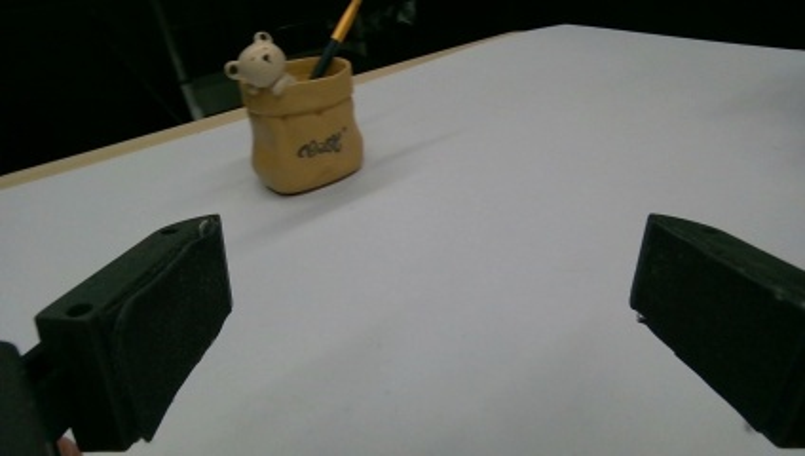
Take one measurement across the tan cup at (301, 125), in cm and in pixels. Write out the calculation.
True size ≈ 7.1 cm
Edge pixels: (253, 133), (354, 117)
Apparent size = √((354 - 253)² + (133 - 117)²) = 102 px
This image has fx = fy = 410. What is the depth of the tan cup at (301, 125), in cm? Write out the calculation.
Depth = focal length · true size / apparent size = 410 · 7.1 / 102 = 28.5 cm
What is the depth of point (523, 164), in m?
0.313
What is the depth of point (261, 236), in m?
0.264
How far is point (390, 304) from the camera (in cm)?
20.9
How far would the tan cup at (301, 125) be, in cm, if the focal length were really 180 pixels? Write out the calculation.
Depth = focal length · true size / apparent size = 180 · 7.1 / 102 = 12.5 cm
